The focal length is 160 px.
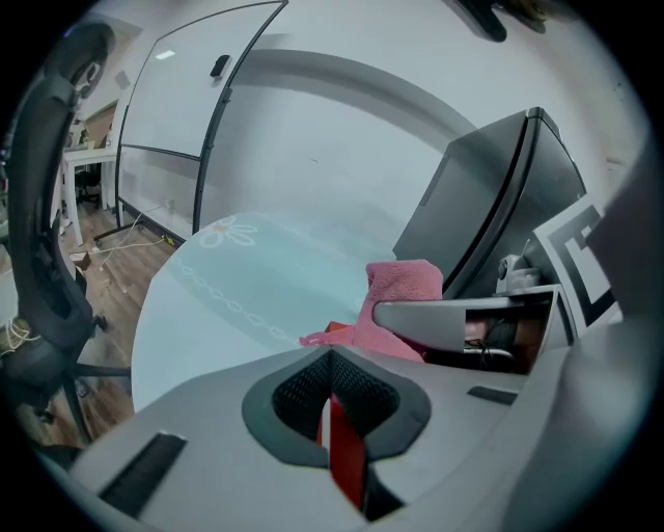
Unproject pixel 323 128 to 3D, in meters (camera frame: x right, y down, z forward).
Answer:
(-0.044, -0.668, 0.607)

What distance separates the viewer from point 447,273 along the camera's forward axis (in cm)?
25.3

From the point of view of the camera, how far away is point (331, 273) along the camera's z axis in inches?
11.44

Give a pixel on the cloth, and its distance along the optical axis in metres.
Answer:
(402,296), 0.117 metres

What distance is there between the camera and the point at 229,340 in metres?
0.117

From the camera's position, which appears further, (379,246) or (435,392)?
(379,246)

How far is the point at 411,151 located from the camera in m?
0.603

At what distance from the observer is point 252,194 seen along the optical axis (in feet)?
2.540

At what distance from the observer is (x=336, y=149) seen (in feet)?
2.119

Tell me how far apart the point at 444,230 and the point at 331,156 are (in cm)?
63.0

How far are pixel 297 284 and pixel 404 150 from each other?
80.0 cm

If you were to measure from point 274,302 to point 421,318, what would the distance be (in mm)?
154

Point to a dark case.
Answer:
[508,209]

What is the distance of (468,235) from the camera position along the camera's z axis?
22.9 centimetres

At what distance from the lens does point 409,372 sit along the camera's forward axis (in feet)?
0.206

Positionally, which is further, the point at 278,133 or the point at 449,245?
the point at 278,133

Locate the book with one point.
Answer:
(350, 462)

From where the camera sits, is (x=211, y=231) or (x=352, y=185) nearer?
(x=211, y=231)

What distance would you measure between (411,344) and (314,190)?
0.789 meters

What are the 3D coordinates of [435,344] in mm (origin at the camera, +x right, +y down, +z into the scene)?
(63, 48, 80)
